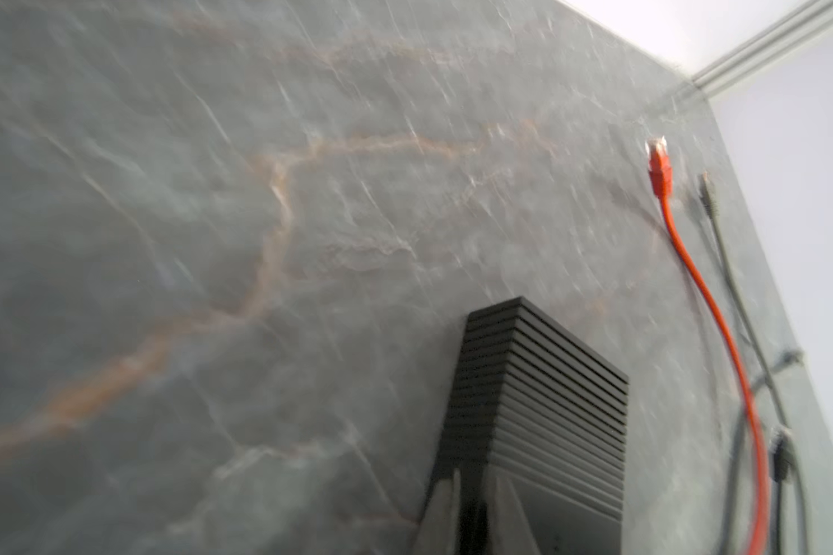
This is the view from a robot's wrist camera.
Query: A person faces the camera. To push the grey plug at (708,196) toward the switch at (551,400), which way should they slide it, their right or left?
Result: Right
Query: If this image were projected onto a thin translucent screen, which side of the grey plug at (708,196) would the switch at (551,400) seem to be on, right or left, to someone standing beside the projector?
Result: Left
